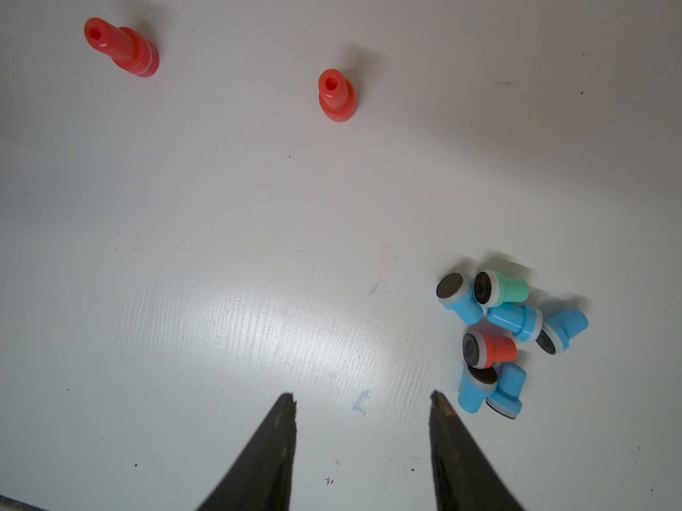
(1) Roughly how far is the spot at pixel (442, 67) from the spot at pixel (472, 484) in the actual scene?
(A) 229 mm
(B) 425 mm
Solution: A
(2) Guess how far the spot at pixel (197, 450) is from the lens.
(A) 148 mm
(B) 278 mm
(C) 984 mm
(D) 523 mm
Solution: B
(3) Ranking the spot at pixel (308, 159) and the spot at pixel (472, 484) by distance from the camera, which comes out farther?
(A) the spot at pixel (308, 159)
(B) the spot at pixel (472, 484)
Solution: A
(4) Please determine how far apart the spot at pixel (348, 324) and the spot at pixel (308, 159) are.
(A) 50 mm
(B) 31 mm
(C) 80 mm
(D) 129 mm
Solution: D
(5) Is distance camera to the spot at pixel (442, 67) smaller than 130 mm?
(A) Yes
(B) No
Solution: B
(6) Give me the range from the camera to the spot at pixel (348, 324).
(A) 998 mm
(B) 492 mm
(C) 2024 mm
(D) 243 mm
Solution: D
